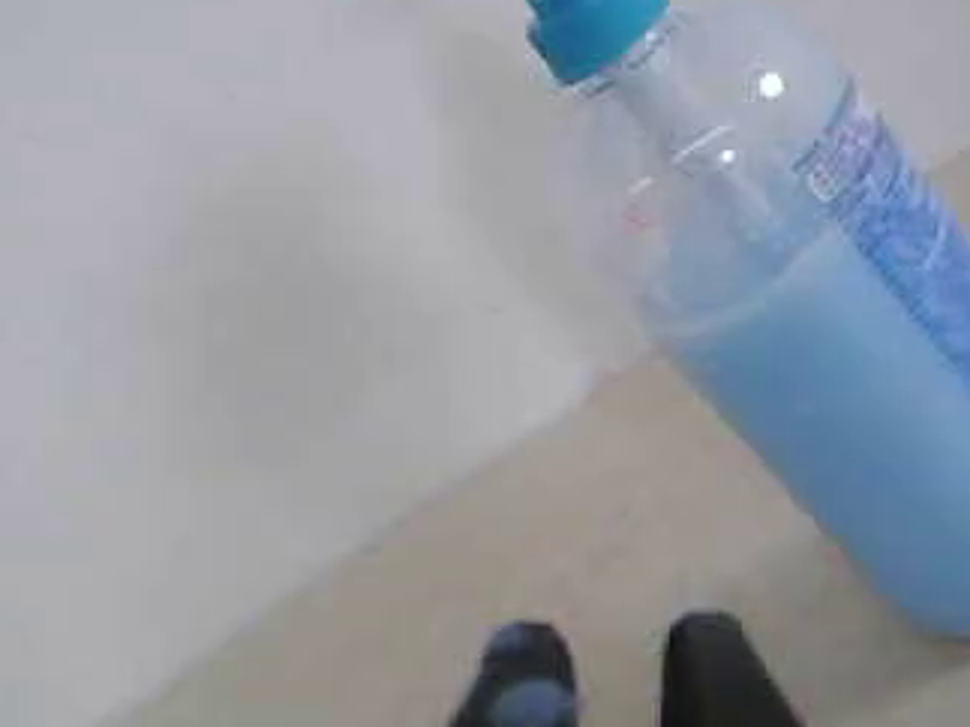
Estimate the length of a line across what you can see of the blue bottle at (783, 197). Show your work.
True span ≈ 7.7 cm
Edges: (643, 314), (879, 118)
Apparent span = √((879 - 643)² + (314 - 118)²) = 307 px
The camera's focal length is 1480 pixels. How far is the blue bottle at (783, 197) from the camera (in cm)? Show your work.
Distance from the camera = focal length × true span / apparent span = 1480 × 7.7 / 307 = 37.1 cm
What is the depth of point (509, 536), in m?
0.710
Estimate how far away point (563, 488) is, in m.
0.712
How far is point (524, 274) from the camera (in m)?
0.707
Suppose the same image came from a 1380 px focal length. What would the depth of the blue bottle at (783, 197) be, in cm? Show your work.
Distance from the camera = focal length × true span / apparent span = 1380 × 7.7 / 307 = 34.6 cm
